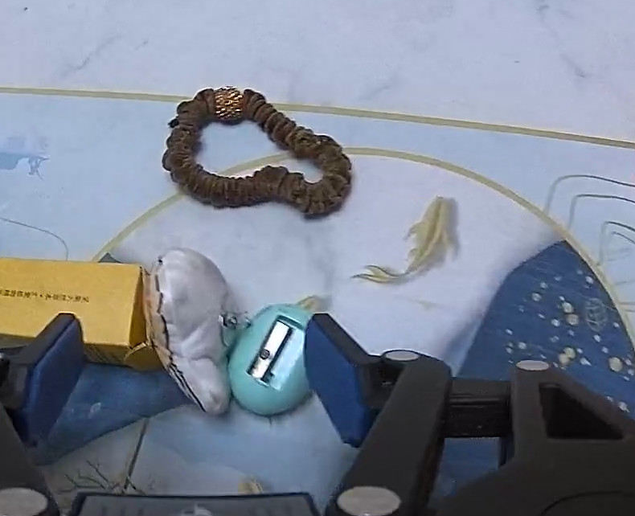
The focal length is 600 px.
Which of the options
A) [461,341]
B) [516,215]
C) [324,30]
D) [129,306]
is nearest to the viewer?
[129,306]

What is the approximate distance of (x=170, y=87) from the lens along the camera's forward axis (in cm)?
27.4

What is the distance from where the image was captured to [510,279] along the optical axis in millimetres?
235

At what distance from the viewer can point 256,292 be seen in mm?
232

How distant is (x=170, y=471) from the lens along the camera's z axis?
20.2cm

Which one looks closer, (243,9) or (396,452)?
(396,452)

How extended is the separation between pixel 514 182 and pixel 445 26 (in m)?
0.10

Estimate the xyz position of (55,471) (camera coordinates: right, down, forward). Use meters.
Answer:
(-0.093, 0.082, 0.199)

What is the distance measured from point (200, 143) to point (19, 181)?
0.09 meters

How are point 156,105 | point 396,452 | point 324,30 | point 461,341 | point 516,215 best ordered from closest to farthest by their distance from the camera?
point 396,452 → point 461,341 → point 516,215 → point 156,105 → point 324,30

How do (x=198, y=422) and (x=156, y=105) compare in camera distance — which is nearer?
(x=198, y=422)

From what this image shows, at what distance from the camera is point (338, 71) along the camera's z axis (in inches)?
10.96

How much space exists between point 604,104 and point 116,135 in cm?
24.1

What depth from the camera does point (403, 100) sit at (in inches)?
10.70

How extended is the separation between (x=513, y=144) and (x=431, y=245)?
0.07m

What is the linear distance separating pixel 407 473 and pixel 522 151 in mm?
221

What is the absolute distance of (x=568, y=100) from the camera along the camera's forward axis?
0.27m

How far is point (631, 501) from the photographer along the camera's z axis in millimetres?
60

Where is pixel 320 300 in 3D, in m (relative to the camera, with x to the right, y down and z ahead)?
(0.001, 0.016, 0.231)

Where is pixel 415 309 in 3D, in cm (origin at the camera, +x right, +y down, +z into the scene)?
(3.8, 2.0, 23.0)

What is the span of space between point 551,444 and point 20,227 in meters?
0.24

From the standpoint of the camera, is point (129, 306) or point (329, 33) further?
point (329, 33)

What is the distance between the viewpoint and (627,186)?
0.25 meters
